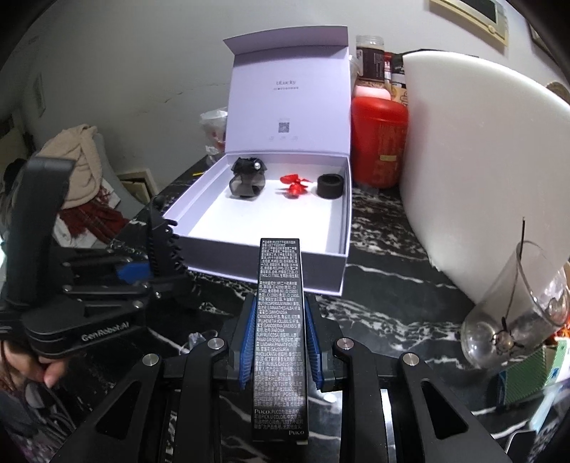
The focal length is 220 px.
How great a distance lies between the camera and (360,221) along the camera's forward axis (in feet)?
0.976

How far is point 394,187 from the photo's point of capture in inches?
14.02

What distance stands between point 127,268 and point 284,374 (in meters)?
0.154

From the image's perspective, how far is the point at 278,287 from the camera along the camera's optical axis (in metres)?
0.118

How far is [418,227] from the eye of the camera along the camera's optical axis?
0.259 m

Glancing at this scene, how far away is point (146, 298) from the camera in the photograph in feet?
0.414

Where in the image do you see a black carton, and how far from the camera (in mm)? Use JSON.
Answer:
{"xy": [280, 335], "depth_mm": 100}

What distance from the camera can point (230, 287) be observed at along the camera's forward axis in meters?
0.235

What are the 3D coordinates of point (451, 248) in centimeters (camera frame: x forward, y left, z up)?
(20.0, -19.9, -0.7)

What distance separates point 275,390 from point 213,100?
2.295ft

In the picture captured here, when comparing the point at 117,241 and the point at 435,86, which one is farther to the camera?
the point at 117,241

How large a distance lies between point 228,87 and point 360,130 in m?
0.429

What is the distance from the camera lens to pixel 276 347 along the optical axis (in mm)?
96

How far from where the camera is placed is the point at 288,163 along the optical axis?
361mm

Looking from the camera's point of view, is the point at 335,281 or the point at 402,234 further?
the point at 402,234

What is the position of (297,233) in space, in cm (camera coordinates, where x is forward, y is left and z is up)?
(28.4, -2.1, 1.2)

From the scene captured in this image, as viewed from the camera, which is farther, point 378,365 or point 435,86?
point 435,86

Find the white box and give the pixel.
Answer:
(342, 249)

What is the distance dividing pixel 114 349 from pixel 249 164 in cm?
32.3
